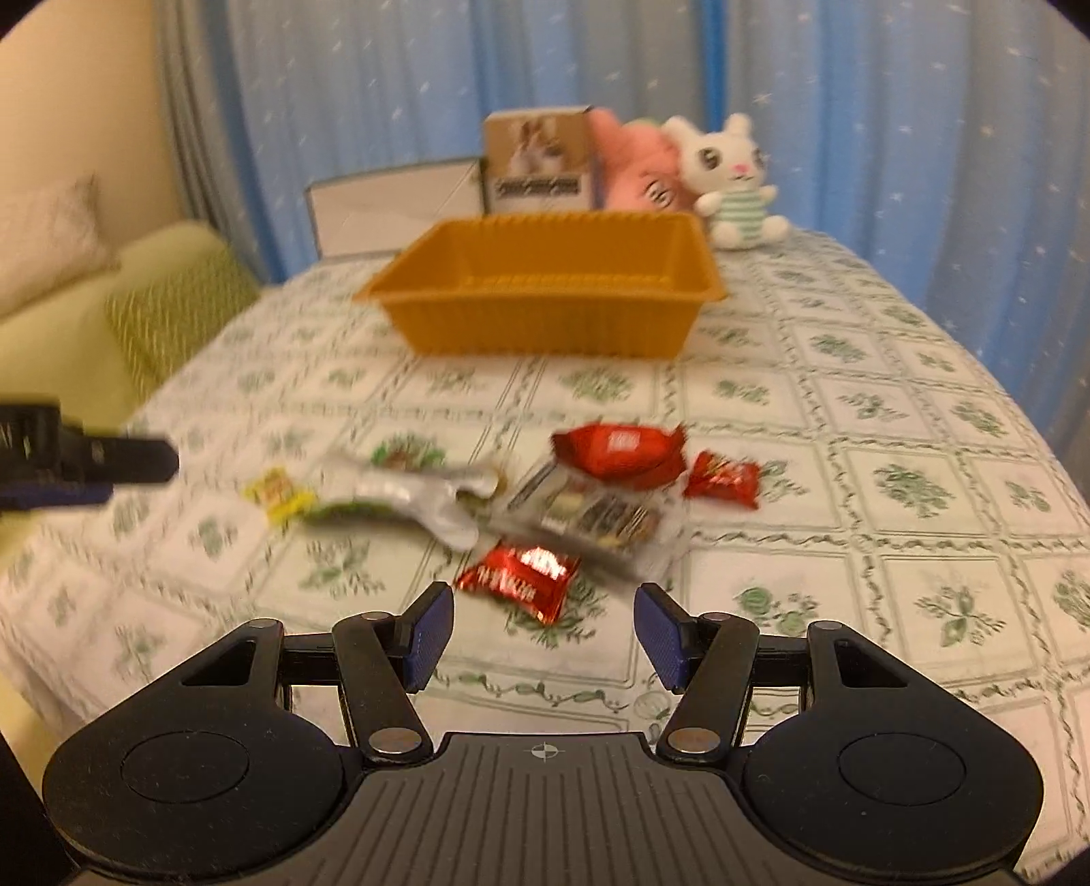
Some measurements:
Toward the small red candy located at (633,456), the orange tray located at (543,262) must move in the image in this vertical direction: down.
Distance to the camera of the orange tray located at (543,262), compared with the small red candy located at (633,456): farther.
